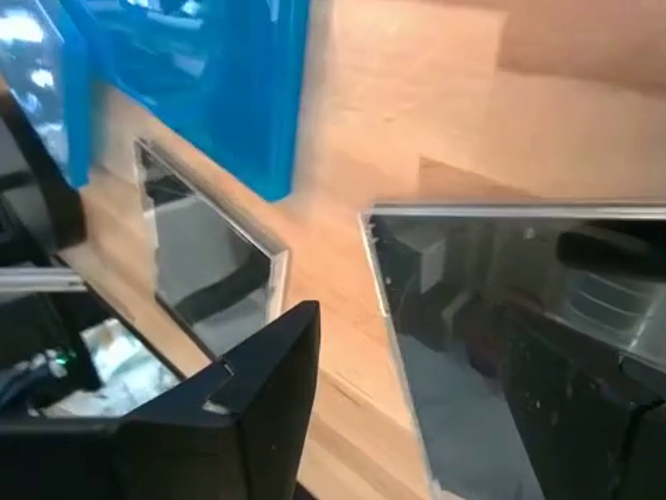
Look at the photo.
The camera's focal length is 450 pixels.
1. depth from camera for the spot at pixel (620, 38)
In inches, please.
3.6 in
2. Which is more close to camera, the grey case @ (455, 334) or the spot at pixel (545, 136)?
the spot at pixel (545, 136)
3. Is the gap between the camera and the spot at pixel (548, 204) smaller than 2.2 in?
no
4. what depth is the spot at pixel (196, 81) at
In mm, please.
203 mm
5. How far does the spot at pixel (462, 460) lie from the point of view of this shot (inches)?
7.6 in
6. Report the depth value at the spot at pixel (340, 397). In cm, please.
24.3 cm
